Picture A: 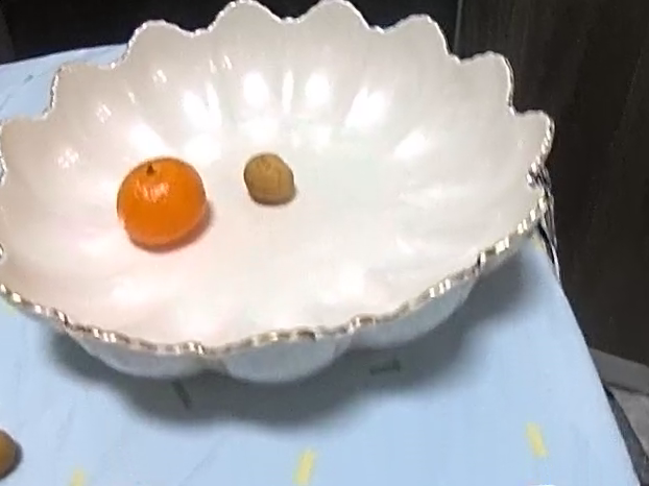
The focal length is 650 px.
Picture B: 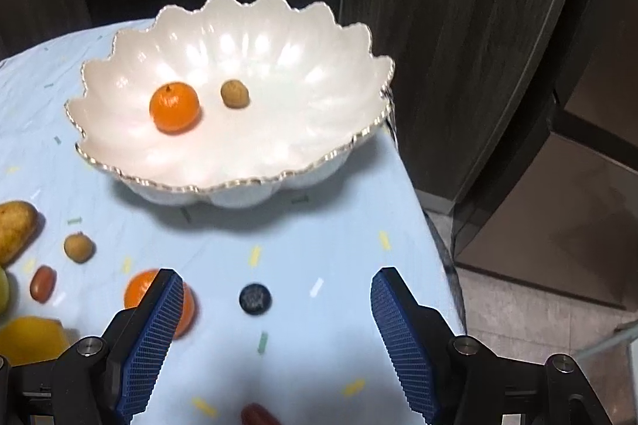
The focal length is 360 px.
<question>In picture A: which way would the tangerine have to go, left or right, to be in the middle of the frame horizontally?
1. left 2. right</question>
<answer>2</answer>
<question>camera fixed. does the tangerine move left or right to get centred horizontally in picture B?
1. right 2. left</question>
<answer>1</answer>
